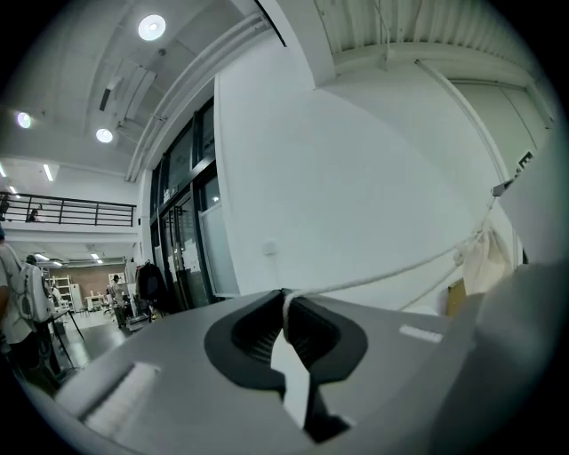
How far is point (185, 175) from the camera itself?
244.6cm

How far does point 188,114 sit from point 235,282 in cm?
405.6

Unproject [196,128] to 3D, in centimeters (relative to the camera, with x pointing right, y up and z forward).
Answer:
(-188.7, 212.7, 229.0)

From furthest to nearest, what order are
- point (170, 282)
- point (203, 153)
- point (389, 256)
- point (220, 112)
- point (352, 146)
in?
point (170, 282), point (203, 153), point (220, 112), point (352, 146), point (389, 256)

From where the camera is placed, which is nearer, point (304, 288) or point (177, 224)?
point (304, 288)

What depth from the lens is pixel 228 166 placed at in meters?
1.223

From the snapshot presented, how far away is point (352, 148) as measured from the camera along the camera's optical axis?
2.454 feet

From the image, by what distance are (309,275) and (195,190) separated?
219.7 centimetres

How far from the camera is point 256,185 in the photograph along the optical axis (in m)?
1.060

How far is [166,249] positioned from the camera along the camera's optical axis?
2605 millimetres

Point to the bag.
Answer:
(485, 258)

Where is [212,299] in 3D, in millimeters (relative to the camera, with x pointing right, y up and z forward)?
(-1029, -1126, 1707)

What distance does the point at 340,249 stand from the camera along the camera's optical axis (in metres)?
0.771

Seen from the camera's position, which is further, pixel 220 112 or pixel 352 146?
pixel 220 112

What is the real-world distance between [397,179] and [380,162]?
5.73 inches

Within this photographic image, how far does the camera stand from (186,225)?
84.22 inches

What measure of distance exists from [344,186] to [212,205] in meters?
1.821

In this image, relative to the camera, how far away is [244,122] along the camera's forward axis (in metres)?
1.178
